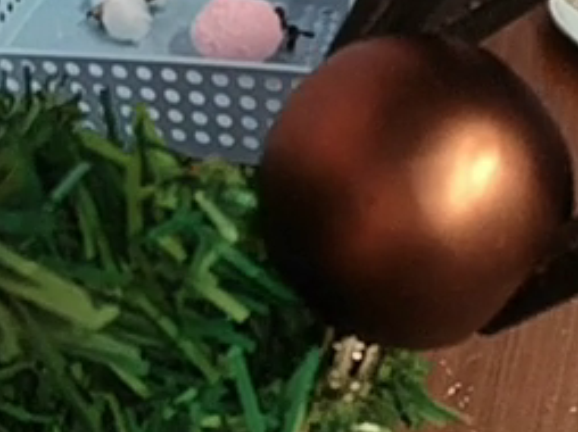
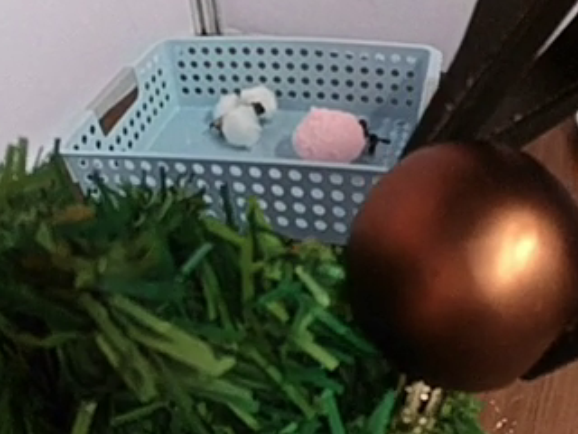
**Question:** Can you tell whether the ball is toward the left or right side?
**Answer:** right

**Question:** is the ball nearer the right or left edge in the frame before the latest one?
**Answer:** right

